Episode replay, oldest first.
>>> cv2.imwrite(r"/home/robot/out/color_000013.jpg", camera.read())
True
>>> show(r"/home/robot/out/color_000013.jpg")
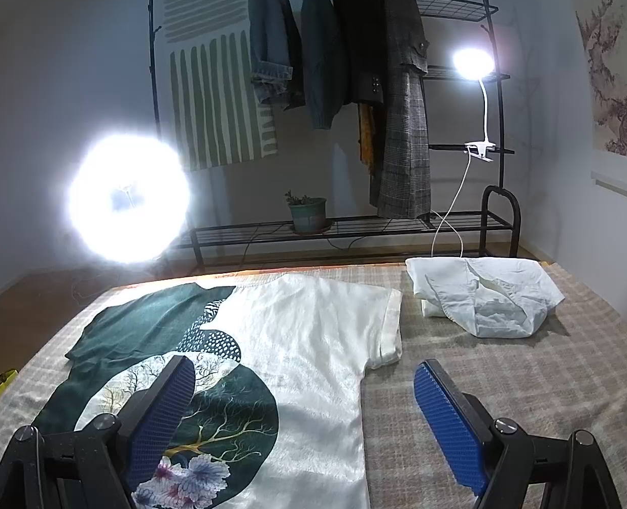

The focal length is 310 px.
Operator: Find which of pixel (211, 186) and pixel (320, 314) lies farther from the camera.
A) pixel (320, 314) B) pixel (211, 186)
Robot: B
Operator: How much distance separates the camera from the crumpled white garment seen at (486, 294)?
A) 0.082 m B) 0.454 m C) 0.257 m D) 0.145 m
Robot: B
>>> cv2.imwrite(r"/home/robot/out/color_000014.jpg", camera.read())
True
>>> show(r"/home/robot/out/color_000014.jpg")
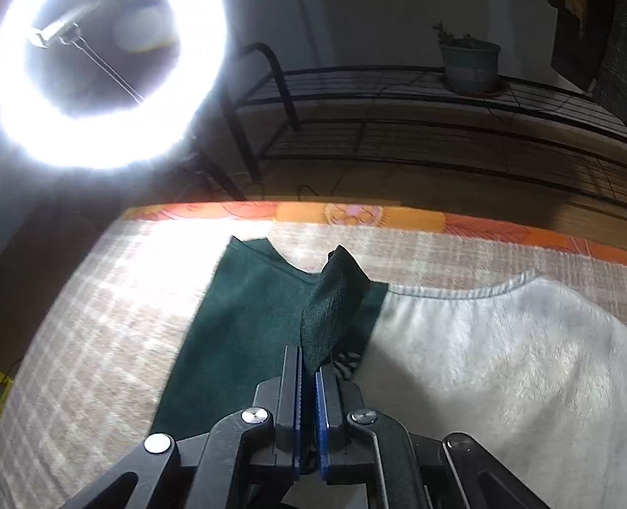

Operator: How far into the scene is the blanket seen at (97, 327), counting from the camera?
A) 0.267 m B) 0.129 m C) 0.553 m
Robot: A
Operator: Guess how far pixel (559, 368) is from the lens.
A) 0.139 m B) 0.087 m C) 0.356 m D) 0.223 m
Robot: A
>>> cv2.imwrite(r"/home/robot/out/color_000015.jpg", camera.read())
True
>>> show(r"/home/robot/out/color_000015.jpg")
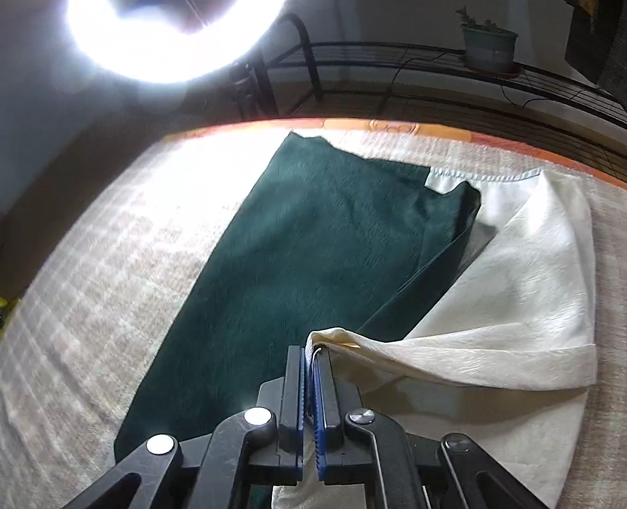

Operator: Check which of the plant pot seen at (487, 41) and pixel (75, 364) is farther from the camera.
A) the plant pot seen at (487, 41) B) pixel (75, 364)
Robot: A
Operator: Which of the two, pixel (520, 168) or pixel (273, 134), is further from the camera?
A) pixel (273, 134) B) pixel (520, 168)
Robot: A
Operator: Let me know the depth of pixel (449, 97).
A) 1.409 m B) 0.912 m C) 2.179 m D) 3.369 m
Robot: B
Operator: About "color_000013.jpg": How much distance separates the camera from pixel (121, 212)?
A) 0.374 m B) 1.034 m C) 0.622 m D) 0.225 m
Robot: C
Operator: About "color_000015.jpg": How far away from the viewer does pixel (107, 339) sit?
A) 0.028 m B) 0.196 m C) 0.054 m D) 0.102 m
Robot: B
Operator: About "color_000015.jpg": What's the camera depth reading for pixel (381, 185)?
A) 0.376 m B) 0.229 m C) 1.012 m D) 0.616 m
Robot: B
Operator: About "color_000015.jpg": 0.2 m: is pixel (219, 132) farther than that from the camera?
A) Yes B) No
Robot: A
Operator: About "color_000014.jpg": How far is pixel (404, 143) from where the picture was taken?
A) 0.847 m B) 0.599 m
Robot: A
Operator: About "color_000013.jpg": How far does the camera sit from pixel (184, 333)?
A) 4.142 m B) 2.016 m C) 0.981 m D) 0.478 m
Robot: D
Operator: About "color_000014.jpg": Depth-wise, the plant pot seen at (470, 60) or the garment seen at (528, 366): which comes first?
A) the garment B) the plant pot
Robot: A
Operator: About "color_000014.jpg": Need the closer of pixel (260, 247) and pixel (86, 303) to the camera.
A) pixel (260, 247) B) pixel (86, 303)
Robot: A
